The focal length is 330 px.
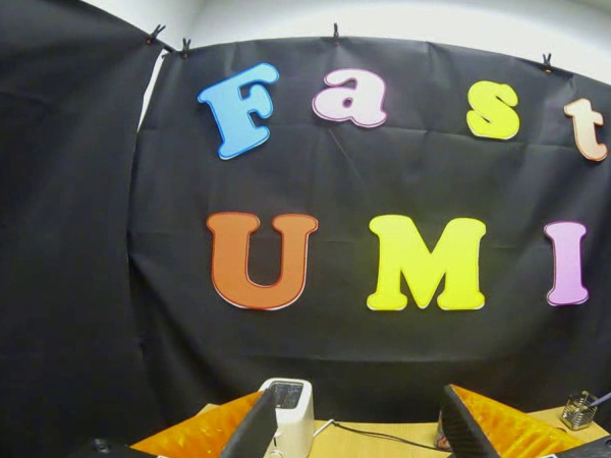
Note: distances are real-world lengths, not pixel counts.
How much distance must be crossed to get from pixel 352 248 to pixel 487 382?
59.5cm

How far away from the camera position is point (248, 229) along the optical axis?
0.892m

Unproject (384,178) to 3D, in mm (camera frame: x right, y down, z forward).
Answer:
(211, -158, 859)

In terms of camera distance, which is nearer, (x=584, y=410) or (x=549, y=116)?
(x=584, y=410)

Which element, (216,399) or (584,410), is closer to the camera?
(584,410)

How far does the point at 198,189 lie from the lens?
0.930 metres

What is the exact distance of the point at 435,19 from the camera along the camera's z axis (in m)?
0.988

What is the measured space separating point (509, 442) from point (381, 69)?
1059 mm

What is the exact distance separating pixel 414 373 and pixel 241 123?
3.160ft

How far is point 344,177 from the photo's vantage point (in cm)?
87.5

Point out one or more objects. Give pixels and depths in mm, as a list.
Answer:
- utensil holder (580, 409): 455 mm
- white toaster (287, 419): 538 mm

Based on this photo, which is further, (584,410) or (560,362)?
(560,362)

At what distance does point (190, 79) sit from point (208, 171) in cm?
40.6

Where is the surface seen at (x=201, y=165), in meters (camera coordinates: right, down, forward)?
(-0.319, -0.218, 0.935)

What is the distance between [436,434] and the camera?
0.611 meters

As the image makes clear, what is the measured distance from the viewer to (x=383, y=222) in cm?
84.0

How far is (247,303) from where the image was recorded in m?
0.880

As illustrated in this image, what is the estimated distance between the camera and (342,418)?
0.791m
